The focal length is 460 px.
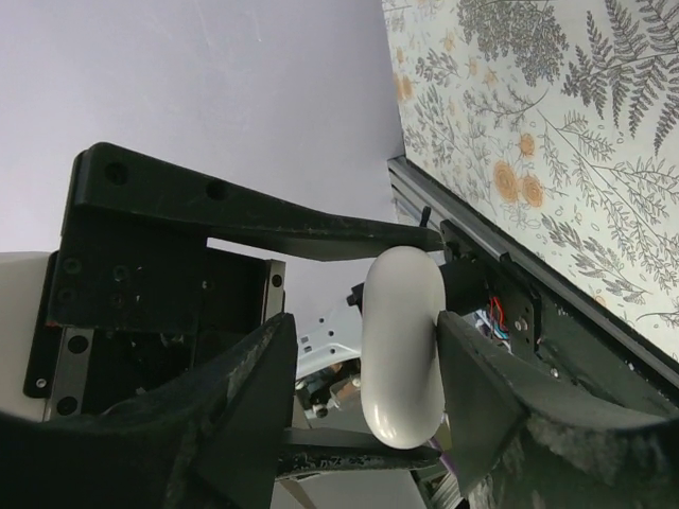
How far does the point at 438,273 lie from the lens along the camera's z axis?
15.1 centimetres

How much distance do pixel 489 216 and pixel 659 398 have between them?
8.81 inches

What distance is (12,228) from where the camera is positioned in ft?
2.167

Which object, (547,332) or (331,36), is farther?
(331,36)

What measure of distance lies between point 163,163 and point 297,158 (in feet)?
1.871

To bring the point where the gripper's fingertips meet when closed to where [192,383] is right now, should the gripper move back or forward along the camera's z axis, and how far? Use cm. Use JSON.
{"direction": "back", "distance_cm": 6.1}

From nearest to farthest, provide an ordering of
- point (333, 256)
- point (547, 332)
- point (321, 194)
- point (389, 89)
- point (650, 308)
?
1. point (333, 256)
2. point (650, 308)
3. point (547, 332)
4. point (389, 89)
5. point (321, 194)

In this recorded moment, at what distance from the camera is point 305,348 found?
48.5cm

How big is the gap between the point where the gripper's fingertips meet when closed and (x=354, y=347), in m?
0.324

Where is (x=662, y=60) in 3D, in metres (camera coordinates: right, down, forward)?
(0.163, -0.098, 0.220)

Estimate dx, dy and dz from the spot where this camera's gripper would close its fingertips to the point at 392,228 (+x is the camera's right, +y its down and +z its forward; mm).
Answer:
(10, -29, 13)

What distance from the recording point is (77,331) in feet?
0.521

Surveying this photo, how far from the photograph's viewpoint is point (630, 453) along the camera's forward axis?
4.2 centimetres

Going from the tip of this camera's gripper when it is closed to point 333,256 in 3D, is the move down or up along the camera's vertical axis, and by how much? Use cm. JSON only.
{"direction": "up", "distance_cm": 1.9}

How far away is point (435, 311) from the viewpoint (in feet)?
0.474

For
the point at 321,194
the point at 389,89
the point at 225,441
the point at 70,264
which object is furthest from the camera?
the point at 321,194

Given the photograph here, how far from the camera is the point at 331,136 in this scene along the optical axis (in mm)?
715

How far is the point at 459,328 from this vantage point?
119 millimetres

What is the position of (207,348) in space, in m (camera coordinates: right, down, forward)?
(-0.051, 0.037, 0.181)

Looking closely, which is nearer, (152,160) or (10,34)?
(152,160)

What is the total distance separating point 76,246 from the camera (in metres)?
0.155

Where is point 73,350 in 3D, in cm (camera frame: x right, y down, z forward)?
(-8.9, 3.2, 15.9)

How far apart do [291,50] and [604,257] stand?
504 mm

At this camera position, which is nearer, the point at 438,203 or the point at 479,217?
the point at 479,217

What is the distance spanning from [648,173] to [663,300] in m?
0.081

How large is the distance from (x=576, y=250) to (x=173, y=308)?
297 mm

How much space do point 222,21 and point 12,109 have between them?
0.283 metres
